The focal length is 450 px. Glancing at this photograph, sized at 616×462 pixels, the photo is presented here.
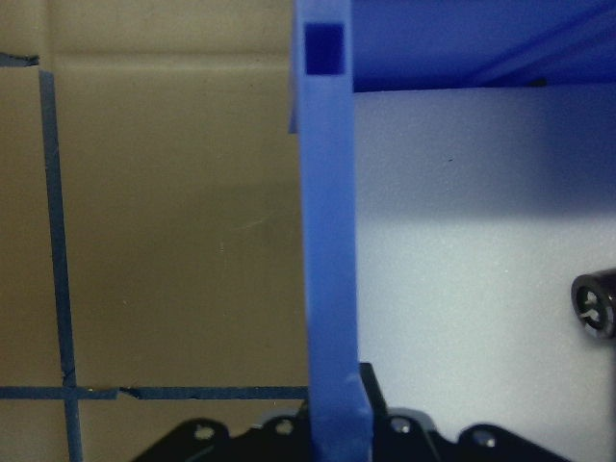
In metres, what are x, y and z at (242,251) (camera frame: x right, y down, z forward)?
(-0.050, 0.015, 0.319)

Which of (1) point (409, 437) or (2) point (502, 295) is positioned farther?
(2) point (502, 295)

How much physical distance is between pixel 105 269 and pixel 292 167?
153mm

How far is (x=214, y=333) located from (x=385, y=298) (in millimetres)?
129

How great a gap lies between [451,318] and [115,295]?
0.235m

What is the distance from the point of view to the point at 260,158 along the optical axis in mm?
311

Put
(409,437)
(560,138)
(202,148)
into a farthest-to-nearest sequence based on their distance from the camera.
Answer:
(202,148) → (560,138) → (409,437)

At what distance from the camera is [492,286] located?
0.936ft

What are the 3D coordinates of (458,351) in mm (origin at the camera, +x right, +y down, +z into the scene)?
(95, 79, 289)

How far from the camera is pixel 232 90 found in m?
0.306

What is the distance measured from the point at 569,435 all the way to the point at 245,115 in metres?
0.306

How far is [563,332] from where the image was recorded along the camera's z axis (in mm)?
288

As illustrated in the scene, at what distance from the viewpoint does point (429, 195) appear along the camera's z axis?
279 mm

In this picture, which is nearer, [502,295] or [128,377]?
[502,295]

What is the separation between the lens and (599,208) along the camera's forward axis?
0.920 ft

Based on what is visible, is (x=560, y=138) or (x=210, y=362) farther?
(x=210, y=362)

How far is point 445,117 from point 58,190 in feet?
0.873

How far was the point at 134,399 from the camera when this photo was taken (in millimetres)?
331

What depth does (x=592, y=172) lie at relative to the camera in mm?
278

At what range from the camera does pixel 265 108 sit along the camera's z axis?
0.307 meters

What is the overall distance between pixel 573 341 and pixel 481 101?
0.166 meters

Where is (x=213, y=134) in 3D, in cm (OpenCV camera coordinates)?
(-6.9, -6.7, 30.9)

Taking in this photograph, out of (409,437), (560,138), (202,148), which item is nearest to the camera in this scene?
(409,437)
